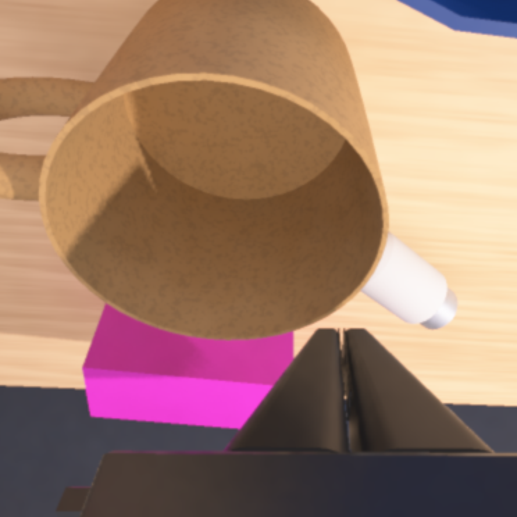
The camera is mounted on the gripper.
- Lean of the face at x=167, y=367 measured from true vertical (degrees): 1 degree
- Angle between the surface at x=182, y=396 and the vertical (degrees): 90 degrees
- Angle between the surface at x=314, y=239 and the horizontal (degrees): 90 degrees
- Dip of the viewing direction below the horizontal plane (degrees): 46 degrees
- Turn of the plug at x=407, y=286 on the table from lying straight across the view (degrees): 40 degrees
